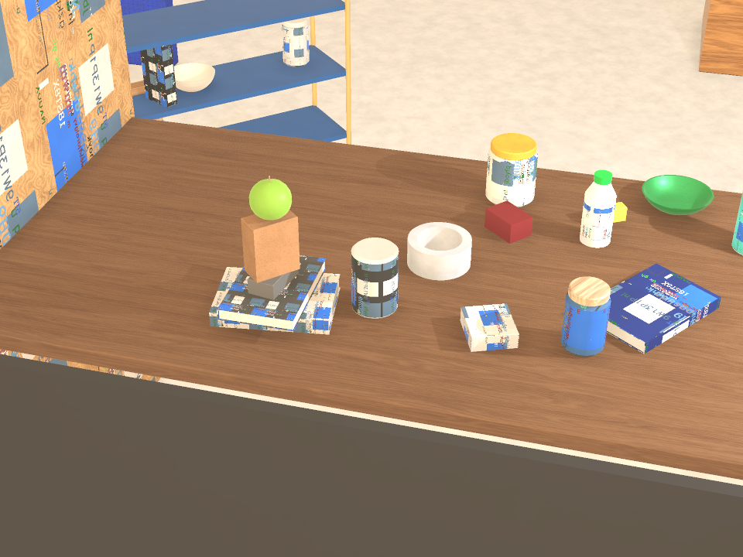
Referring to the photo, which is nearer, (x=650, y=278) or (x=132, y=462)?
(x=132, y=462)

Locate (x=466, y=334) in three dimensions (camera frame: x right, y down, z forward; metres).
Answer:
(0.146, 0.086, 1.767)

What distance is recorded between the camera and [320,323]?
1.769 meters

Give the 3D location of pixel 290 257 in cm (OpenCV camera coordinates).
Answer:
(-12.5, -3.2, 177.3)

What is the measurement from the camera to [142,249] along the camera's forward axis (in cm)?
198.1

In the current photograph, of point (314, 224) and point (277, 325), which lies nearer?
point (277, 325)

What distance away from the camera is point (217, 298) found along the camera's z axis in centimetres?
181.2

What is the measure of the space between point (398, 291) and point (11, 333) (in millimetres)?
604

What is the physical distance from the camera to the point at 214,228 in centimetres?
203.9

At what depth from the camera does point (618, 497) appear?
54.03 inches

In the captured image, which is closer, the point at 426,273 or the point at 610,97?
the point at 426,273

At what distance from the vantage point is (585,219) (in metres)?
1.972

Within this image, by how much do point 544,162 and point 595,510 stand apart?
2.402 meters

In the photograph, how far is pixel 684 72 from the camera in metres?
4.273

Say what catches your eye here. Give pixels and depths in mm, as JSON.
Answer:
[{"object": "box", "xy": [270, 246], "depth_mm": 1740}]

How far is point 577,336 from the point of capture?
1.710 metres

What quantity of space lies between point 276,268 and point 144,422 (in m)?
0.360

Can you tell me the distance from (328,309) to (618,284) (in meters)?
0.487
